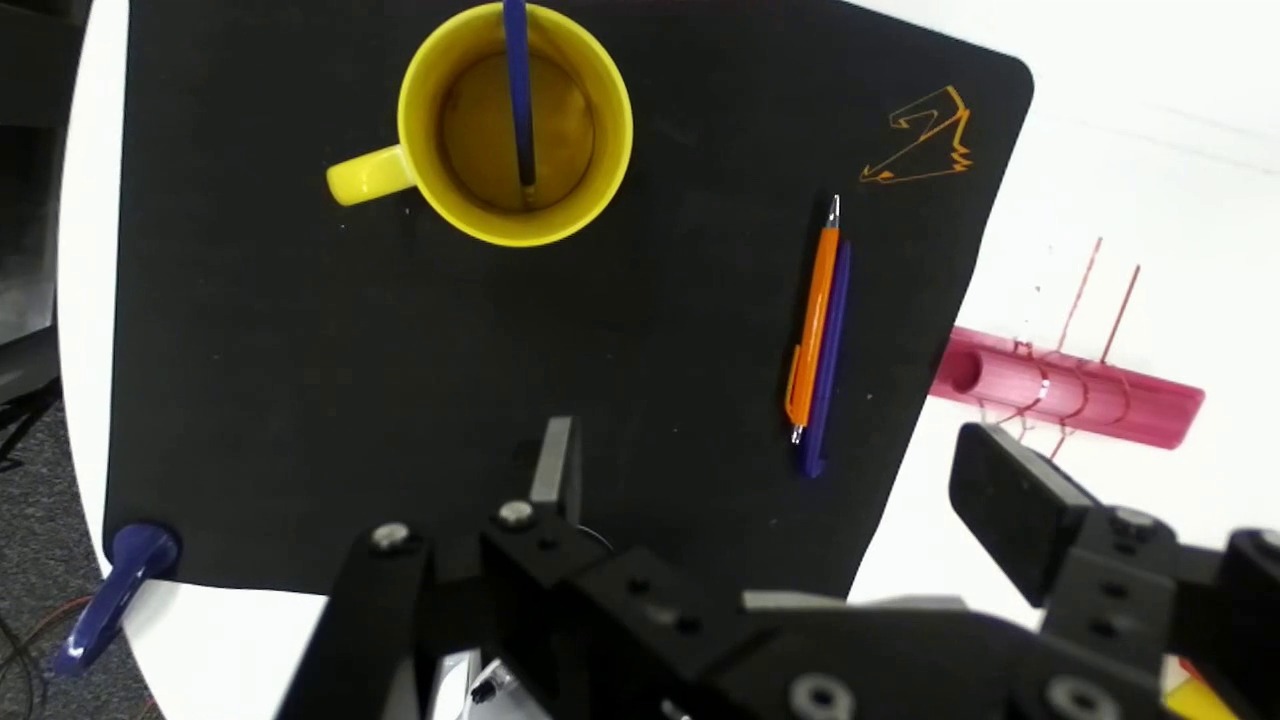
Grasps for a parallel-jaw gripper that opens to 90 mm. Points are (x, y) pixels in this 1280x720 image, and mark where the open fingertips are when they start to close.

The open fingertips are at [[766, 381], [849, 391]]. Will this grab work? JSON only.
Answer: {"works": true}

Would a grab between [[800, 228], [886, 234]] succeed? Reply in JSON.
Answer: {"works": false, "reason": "off_balance"}

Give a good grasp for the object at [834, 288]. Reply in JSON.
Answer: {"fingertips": [[748, 371], [870, 375]]}

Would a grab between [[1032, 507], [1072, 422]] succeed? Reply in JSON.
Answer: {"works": false, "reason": "finger_hits_object"}

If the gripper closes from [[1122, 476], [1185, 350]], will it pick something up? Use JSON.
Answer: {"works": false, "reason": "off_balance"}

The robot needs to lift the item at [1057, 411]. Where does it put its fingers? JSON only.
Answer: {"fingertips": [[1055, 438], [1094, 347]]}

